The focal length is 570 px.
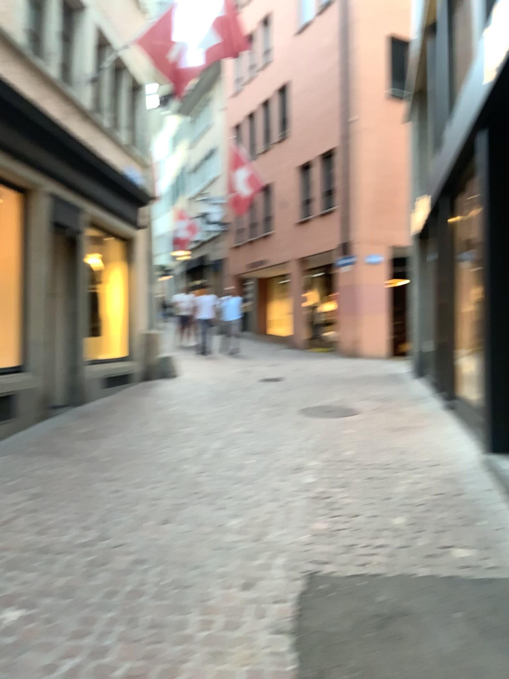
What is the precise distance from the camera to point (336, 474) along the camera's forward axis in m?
4.37

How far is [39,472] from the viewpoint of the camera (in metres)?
4.51

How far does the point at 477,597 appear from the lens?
8.32 feet

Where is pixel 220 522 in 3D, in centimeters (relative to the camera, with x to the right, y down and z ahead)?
(-20, 115, 345)

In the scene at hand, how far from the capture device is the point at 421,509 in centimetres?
360

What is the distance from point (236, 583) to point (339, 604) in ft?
1.63

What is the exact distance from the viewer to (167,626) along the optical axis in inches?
92.0

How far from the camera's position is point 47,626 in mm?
2375

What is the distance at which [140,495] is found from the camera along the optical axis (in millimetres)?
3951

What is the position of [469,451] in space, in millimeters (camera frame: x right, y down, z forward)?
(1820, 1001, 4801)

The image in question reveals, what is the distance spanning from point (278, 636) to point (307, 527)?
3.69ft

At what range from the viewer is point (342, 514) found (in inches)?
140

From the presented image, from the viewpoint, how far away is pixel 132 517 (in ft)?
11.7

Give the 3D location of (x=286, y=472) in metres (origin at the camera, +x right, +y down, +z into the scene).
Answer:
(0.26, 1.10, 4.48)

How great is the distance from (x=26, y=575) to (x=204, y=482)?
5.27ft
